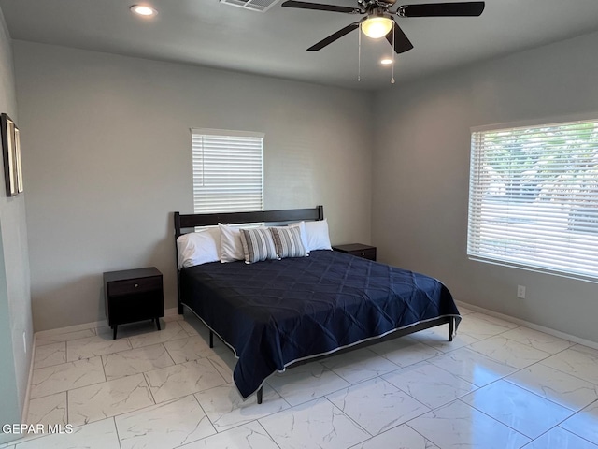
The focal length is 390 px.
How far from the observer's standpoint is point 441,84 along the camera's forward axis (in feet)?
15.1

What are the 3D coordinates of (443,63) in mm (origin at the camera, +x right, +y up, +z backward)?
(1552, 1733, -4148)

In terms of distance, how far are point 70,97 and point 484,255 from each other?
15.0 ft

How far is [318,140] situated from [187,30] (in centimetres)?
237

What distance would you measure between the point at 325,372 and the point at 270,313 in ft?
2.53

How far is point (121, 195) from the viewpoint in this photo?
3.97 metres

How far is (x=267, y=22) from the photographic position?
3041 millimetres

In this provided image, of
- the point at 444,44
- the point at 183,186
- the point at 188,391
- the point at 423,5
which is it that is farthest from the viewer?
the point at 183,186

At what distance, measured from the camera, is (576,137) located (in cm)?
347

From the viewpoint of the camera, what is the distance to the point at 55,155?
365 centimetres

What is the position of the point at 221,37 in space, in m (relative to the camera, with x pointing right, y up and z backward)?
(-0.68, 1.63, -3.38)

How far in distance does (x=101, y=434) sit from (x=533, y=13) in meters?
4.12

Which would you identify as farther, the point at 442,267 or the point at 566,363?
the point at 442,267

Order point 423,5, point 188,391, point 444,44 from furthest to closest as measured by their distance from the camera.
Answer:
1. point 444,44
2. point 188,391
3. point 423,5

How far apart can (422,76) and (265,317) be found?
3.62m

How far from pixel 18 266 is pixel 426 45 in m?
3.85

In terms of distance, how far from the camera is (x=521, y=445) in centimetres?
221

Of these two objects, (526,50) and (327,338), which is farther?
(526,50)

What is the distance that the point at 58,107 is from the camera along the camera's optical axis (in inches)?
143

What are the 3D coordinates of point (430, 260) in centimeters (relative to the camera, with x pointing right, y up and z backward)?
(167, -46, -491)

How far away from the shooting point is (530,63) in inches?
147

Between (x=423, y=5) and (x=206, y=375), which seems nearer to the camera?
(x=423, y=5)

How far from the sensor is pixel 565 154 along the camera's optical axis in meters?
3.54
